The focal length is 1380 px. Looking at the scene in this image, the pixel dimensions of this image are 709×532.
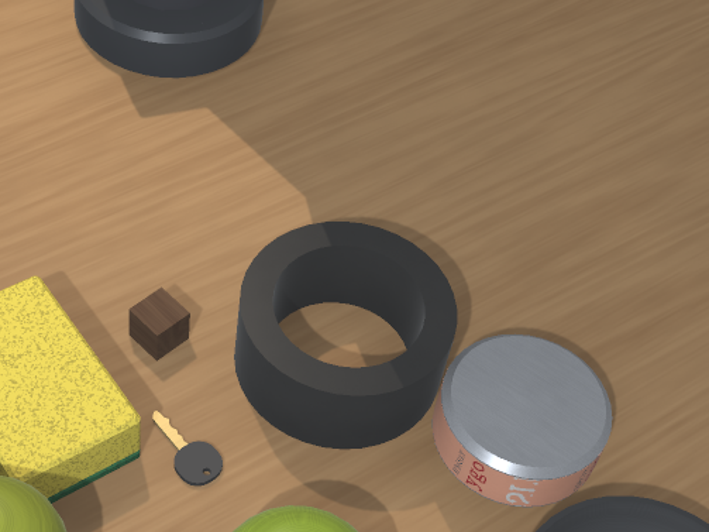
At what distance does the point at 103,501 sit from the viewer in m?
0.649

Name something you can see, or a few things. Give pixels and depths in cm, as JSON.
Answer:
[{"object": "key", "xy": [190, 456], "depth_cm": 66.7}]

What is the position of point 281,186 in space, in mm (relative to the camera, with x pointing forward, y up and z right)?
(791, 45, -42)

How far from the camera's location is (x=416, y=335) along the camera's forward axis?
0.707m

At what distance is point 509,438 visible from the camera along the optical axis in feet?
2.164

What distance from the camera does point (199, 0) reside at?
0.824 metres

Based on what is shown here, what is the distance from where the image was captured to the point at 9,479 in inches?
23.13

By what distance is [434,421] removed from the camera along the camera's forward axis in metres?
0.688

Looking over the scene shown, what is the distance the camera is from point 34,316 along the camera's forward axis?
67.0 centimetres

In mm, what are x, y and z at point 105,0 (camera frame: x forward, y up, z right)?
(820, 157, -148)

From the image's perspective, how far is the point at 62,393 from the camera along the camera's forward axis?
644mm
